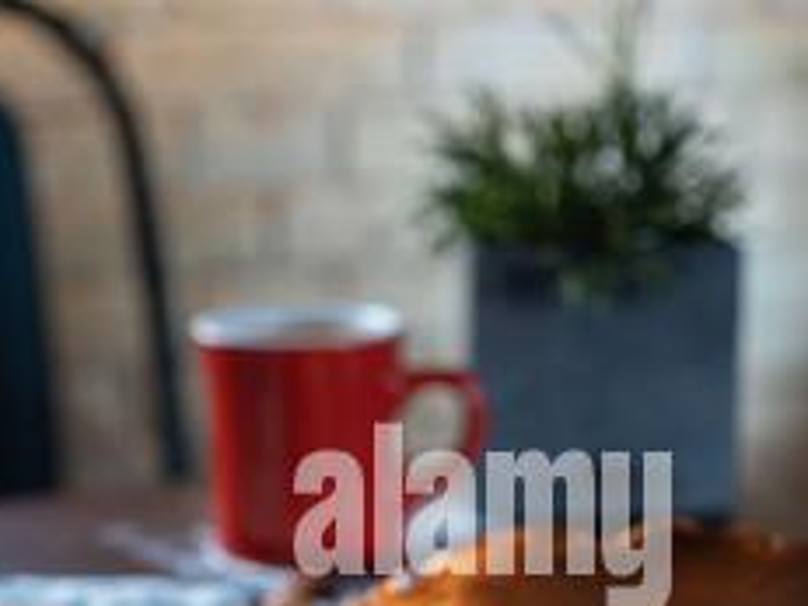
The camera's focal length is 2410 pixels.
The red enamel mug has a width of 9.0 cm.
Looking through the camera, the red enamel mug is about 84.5 cm away.
